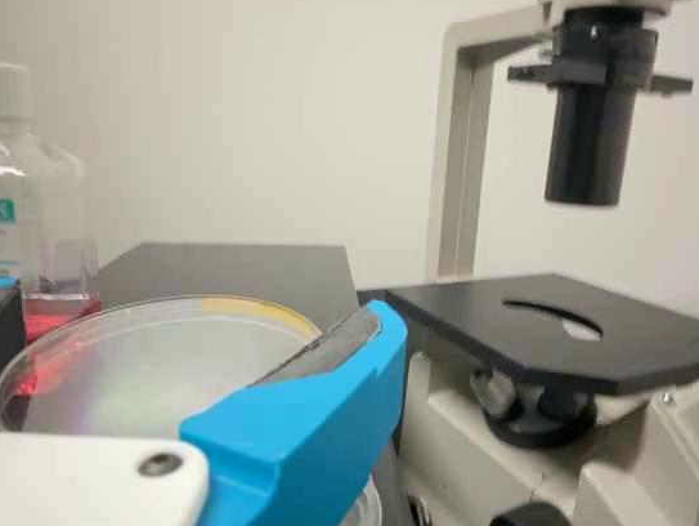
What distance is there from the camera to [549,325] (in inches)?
14.10

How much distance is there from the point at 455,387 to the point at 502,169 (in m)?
0.722

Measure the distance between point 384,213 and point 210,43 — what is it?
0.443 m

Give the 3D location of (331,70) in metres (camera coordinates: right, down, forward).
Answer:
(-0.033, -0.357, 1.039)

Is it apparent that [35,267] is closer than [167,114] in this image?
Yes

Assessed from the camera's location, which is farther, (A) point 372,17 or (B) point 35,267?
(A) point 372,17

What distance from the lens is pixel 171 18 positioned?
1.002 m

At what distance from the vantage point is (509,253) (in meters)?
1.119

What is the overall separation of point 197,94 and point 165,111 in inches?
2.62

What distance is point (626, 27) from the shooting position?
312mm

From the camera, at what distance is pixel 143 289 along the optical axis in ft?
1.626

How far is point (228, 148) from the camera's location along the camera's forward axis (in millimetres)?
1064

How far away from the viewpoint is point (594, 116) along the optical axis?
332mm

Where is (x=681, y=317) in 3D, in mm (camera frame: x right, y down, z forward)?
(229, 38, 383)

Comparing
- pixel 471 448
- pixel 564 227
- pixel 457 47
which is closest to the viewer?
pixel 471 448

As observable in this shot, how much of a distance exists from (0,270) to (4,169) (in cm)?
4.8

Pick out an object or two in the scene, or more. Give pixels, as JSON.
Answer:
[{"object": "lid", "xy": [135, 364]}]

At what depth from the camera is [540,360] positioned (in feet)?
0.987
